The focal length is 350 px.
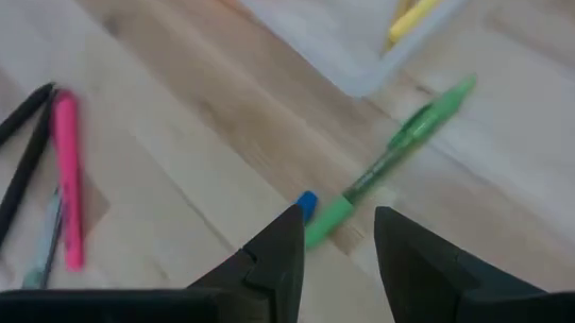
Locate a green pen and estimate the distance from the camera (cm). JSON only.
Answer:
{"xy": [401, 148], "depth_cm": 19.3}

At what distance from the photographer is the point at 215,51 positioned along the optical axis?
0.253 meters

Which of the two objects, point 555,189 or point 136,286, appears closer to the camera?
point 555,189

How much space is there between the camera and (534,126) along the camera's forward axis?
176 mm

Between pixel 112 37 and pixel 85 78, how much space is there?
0.039m

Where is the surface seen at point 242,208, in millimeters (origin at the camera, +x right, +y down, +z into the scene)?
(-28, 30, 219)

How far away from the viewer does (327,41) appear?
22.2cm

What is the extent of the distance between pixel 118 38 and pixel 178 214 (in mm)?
157

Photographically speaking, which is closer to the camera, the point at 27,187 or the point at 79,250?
the point at 79,250

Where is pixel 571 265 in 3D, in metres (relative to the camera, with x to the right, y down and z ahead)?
(0.137, 0.050, 0.158)

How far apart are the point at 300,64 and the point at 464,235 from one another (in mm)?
143

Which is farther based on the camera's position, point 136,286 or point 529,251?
point 136,286

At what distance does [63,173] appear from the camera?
0.263 m

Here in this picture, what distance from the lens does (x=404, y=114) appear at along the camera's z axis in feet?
0.654

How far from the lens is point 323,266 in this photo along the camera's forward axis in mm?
196

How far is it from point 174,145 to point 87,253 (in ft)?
0.320

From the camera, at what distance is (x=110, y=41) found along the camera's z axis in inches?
11.33

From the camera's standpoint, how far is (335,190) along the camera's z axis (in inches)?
7.99
